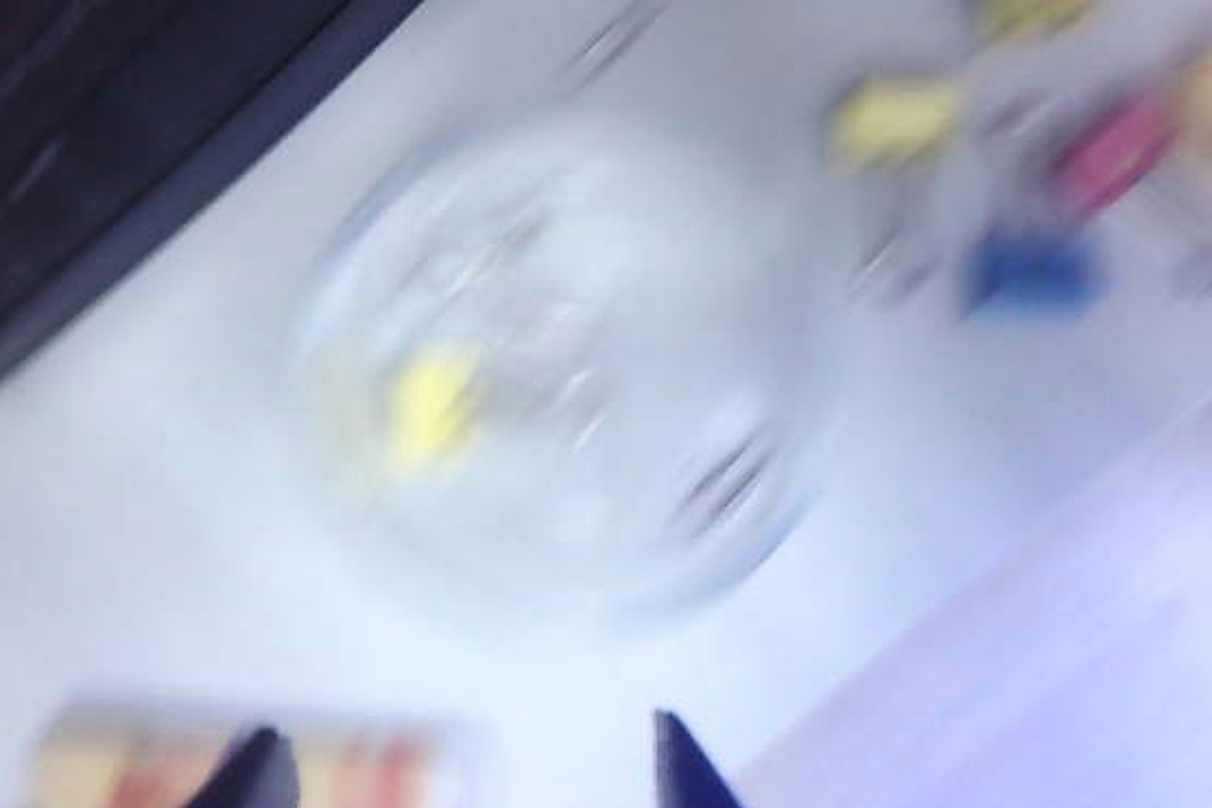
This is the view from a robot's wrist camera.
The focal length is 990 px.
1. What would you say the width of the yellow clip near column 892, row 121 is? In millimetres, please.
Close to 20 millimetres.
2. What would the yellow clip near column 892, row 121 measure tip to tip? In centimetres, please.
It measures roughly 3 centimetres.
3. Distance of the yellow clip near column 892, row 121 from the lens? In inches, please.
Depth: 9 inches.
